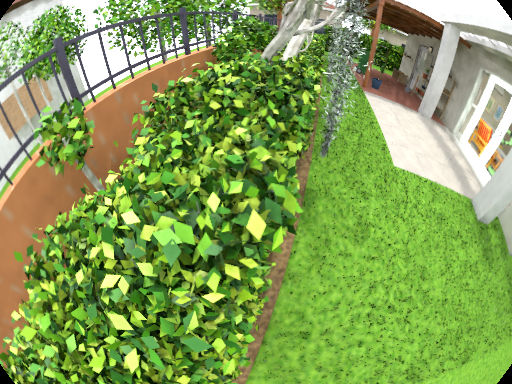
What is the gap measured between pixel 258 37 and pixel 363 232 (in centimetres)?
204.4

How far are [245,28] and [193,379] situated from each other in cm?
234.6

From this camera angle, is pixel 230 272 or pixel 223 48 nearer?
pixel 230 272

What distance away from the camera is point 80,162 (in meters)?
0.520

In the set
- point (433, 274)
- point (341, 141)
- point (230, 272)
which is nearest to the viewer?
point (230, 272)

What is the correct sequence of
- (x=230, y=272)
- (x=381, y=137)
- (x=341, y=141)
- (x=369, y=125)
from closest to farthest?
1. (x=230, y=272)
2. (x=341, y=141)
3. (x=381, y=137)
4. (x=369, y=125)

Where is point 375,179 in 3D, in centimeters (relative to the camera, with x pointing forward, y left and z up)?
(161.4, -121.2, 12.7)

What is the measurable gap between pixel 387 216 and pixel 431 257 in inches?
24.10

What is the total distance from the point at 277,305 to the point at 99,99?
1598 millimetres

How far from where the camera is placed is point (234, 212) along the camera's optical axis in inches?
15.06

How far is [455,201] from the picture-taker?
1.402 meters

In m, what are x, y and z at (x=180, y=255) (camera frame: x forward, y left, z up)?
(0.385, 0.173, -0.145)

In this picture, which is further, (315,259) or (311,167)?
(311,167)

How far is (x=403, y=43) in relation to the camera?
6.971m

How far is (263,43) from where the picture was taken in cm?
152.0

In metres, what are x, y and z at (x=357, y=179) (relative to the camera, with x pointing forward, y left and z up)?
(1.611, -0.981, 0.121)

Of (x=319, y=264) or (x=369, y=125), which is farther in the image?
(x=369, y=125)

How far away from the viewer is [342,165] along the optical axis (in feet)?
5.681

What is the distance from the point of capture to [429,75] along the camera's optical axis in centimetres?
338.7

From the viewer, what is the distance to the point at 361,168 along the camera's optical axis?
1.711 meters

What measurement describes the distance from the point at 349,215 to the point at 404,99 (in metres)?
5.010

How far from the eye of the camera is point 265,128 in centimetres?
66.3

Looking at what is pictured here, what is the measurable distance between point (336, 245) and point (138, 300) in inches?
49.08
